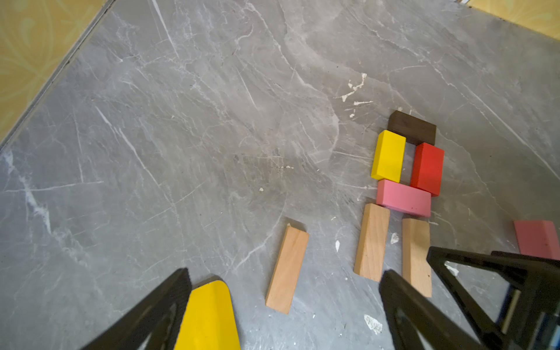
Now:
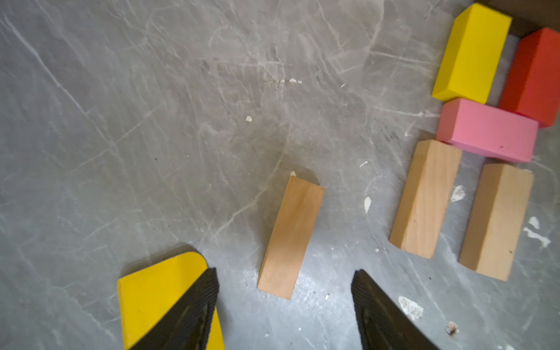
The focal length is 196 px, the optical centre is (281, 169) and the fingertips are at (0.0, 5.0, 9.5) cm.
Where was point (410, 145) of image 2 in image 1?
[361, 206]
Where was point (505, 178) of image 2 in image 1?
[413, 227]
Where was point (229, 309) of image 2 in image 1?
[244, 326]
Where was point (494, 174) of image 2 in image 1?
[407, 225]
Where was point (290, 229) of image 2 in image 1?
[287, 261]
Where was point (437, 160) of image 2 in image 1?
[376, 216]
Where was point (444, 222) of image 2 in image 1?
[387, 257]
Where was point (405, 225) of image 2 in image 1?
[361, 258]
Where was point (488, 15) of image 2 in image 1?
[393, 135]
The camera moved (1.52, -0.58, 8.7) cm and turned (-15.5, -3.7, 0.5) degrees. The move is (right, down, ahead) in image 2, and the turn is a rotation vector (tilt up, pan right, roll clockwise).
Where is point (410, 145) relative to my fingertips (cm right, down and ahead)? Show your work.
Same point in image 1: (361, 206)
Lens distortion: small
With the camera's turn undone = (361, 206) rotated by (15.5, 3.7, -0.5) degrees = (375, 152)
Disparity in x = 375 - 410 = -35 px
Pixels from centre = 375 - 281 = 94 px
Depth = (focal length * move right - pixels from centre * move ahead) / disparity = (196 * 1.52 - 94 * 8.7) / (-35) = (297.92 - 817.8) / (-35) = -519.88 / (-35) = 14.9 cm
Right of the camera = (x - centre x) * depth / focal length = (410 - 281) * 14.9 / 196 = 9.8 cm
Down from the camera = (y - centre y) * depth / focal length = (145 - 169) * 14.9 / 196 = -1.8 cm
From the fingertips = (right, down, depth) - fingertips = (9.8, -1.8, 14.9) - (0.0, 5.0, 9.5) = (9.8, -6.8, 5.4) cm
Is that point where the fingertips would close? no
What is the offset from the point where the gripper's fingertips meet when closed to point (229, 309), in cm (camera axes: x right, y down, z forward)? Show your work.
Same point in image 1: (244, 326)
Lens distortion: small
With the camera's turn undone = (244, 326) rotated by (15.5, 3.7, -0.5) degrees = (263, 252)
Disparity in y = 252 - 309 = -57 px
Pixels from centre = 252 - 169 = 83 px
Depth = (focal length * move down - pixels from centre * move ahead) / disparity = (196 * (-0.58) - 83 * 8.7) / (-57) = (-113.68 - 722.1) / (-57) = -835.78 / (-57) = 14.7 cm
Right of the camera ≈ -3.9 cm
Down from the camera ≈ 9.8 cm
From the fingertips = (right, down, depth) - fingertips = (-3.9, 9.8, 14.7) - (0.0, 5.0, 9.5) = (-3.9, 4.8, 5.2) cm
Is that point where the fingertips would close? no
